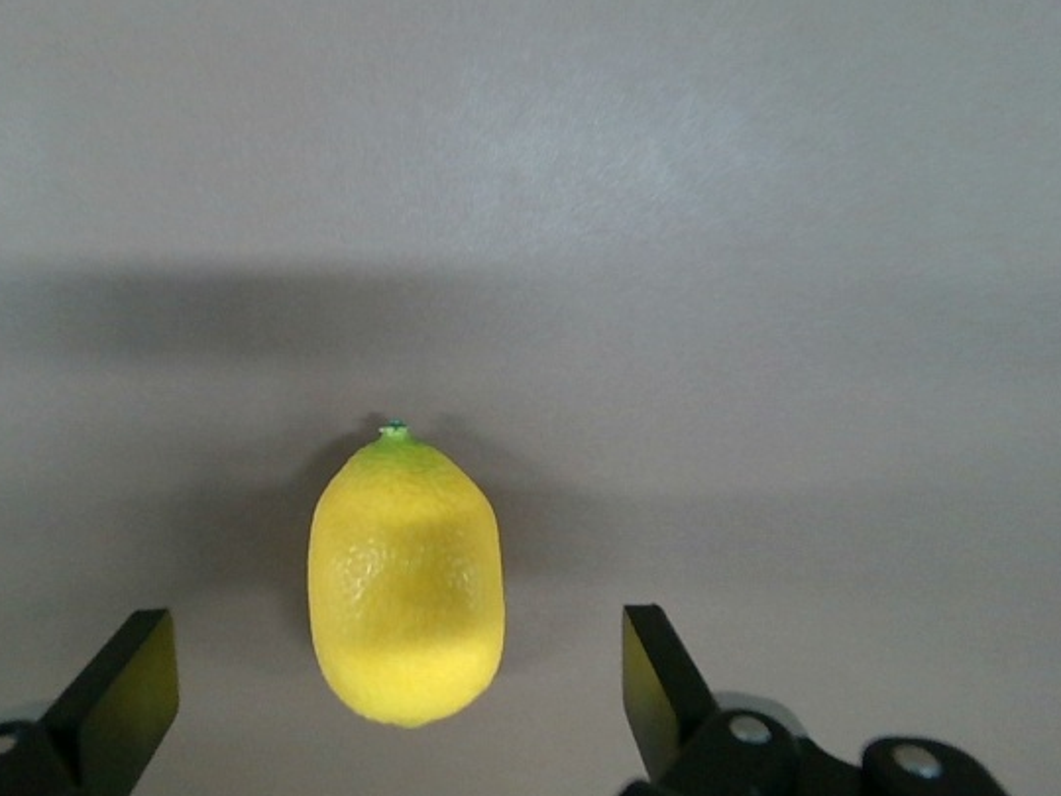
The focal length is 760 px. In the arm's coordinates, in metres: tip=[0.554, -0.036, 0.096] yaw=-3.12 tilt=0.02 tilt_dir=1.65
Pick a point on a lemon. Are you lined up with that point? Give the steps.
Lemon: at (403, 568)
Going straight down, the gripper lands at: (409, 539)
Error right in the picture ~ -0.001 m
Error up in the picture ~ -0.008 m
Picture right, in the arm's axes = (cos(yaw), sin(yaw)) = (cos(-3.12), sin(-3.12)) = (-1.000, -0.022)
Picture up, in the arm's axes = (-sin(yaw), cos(yaw)) = (0.022, -1.000)
Move = error right * picture right + error up * picture up = -0.001 * (-1.000, -0.022) + (-0.008) * (0.022, -1.000) = (0.001, 0.008) m
Goal = tip + move = (0.554, -0.036) + (0.001, 0.008) = (0.555, -0.028) m
Length of the move = sqrt(0.001**2 + 0.008**2) = 0.008 m
Lined up (within 0.02 m)? 0.008 < 0.02, so yes
